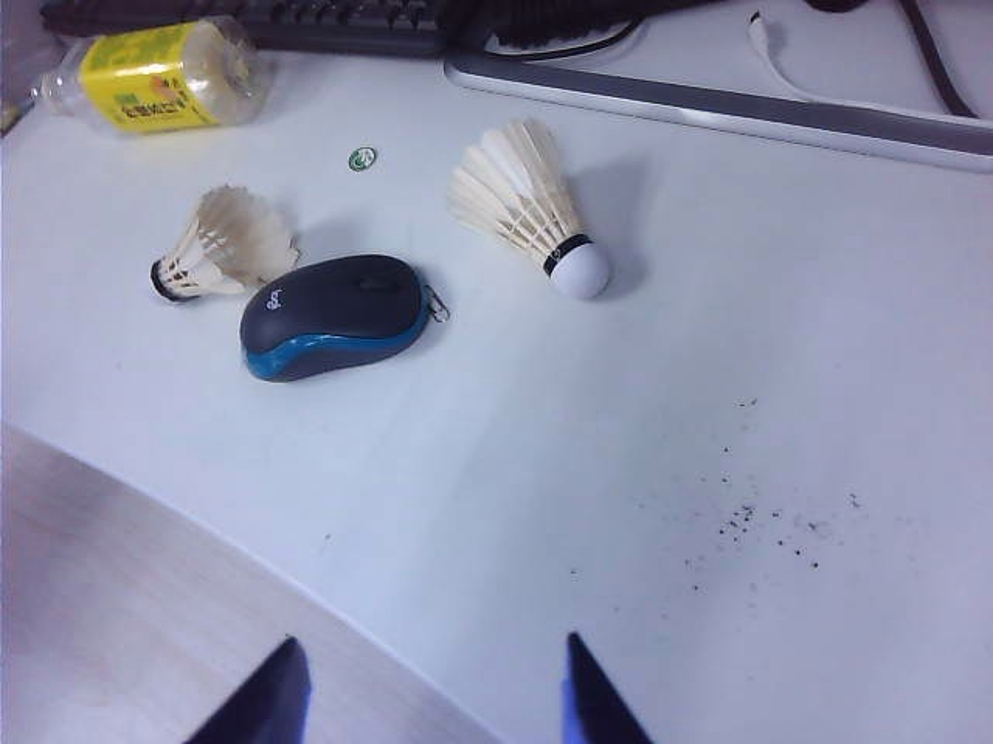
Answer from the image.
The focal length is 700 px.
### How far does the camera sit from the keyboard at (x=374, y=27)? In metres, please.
0.46 m

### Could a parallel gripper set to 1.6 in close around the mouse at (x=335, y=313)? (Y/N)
N

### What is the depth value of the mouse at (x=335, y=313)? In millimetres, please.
335 mm

